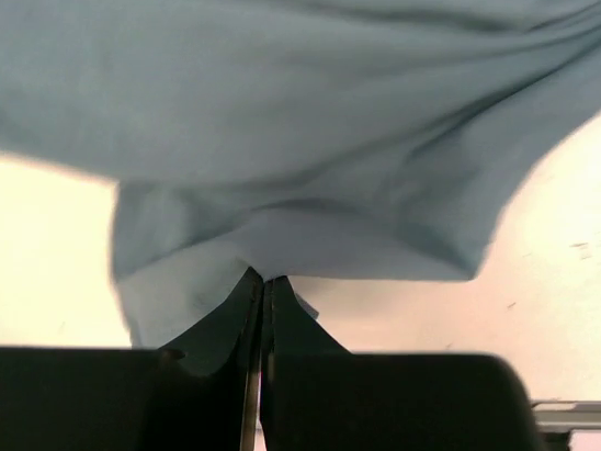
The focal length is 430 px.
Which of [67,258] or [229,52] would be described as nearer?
[229,52]

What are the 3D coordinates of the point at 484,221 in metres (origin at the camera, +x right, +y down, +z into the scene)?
(0.104, -0.002, 0.246)

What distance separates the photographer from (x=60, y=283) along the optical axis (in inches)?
11.25

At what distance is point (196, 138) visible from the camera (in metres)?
0.24

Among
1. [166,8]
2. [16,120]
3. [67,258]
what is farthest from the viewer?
[67,258]

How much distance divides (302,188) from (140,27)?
0.391ft

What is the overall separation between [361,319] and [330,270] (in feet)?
0.18

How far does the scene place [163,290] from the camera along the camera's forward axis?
267 mm

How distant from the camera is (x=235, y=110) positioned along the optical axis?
231mm

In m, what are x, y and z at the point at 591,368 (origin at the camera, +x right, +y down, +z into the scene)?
(0.205, 0.101, 0.306)

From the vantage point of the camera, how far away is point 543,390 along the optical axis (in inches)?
12.41

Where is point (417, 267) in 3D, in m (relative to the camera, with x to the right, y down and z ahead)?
(0.069, 0.025, 0.256)

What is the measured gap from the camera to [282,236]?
0.822 ft

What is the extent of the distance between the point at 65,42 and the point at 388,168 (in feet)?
0.61

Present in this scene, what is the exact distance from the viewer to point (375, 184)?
0.811 feet

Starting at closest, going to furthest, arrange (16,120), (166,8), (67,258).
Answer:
(166,8) < (16,120) < (67,258)

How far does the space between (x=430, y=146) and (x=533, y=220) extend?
0.08m

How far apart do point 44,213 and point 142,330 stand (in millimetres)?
98

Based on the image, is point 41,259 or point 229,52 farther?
point 41,259

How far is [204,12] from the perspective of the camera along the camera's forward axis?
0.21m

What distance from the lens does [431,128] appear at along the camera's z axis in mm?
232

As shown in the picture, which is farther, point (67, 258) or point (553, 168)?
point (67, 258)

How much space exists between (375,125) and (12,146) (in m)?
0.21
